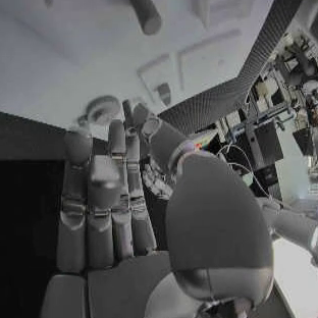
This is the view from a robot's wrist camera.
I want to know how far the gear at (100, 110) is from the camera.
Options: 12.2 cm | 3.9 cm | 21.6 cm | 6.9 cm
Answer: 21.6 cm
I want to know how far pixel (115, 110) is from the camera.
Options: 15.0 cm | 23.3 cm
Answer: 23.3 cm
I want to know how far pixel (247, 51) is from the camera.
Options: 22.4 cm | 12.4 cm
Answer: 22.4 cm
